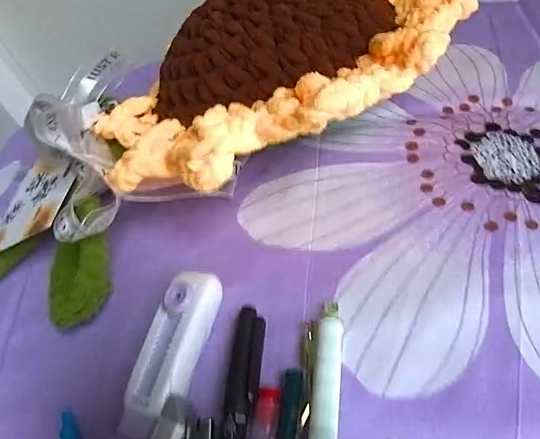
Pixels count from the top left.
Q: Between the spot at pixel 400,147 and the spot at pixel 277,392, what's the distance? I need it in cm.
A: 13.4
Q: In this picture, how far from the camera is the spot at pixel 314,100? I need it in cm.
A: 15.6
Q: Calculate the distance from the spot at pixel 426,62 to the spot at pixel 244,436. I need it in cm.
A: 15.7
